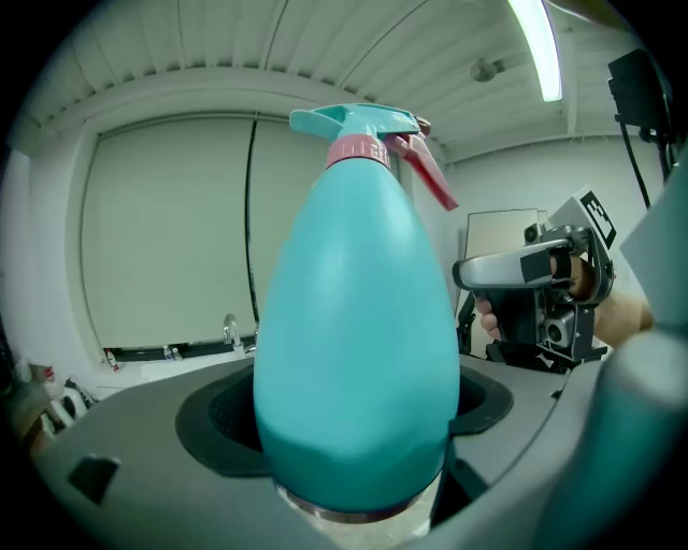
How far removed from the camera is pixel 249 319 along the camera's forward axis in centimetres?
127.2

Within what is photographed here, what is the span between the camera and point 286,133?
46.86 inches

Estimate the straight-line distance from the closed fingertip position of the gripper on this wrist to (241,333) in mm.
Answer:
1561

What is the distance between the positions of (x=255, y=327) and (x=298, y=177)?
1.413 m

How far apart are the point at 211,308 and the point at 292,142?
1.659m

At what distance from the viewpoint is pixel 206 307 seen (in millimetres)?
1078

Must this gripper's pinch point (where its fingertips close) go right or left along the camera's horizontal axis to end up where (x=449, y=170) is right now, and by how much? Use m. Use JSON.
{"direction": "right", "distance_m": 1.685}

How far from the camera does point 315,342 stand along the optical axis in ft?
0.199

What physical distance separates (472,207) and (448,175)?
0.714 metres

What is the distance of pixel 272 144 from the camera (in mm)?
1154

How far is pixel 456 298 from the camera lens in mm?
2435

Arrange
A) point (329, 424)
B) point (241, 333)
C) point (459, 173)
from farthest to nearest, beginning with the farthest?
point (459, 173), point (241, 333), point (329, 424)

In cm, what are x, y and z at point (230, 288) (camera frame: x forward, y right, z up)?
(116.8, -97.9, -11.6)

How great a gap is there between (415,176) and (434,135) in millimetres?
803

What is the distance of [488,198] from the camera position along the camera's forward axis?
5.870 feet

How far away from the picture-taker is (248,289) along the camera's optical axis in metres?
1.247

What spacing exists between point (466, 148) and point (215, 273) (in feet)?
11.368

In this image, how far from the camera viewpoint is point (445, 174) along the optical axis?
2206 mm

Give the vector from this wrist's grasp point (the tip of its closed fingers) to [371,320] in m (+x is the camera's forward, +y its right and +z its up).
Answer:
(-0.049, 0.001, 0.035)

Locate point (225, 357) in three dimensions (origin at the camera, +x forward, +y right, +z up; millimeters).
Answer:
(1146, -1099, -737)

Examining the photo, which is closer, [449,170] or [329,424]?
[329,424]

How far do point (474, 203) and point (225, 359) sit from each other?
359.4 centimetres

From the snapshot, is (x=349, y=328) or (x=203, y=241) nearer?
(x=349, y=328)

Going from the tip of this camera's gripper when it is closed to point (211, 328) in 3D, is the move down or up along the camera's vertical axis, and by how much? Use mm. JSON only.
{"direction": "down", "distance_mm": 406}

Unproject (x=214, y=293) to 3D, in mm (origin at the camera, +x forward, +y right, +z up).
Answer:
(1102, -1099, -158)

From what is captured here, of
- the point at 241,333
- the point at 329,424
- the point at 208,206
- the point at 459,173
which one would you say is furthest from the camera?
the point at 459,173

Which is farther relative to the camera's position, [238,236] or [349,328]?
[238,236]
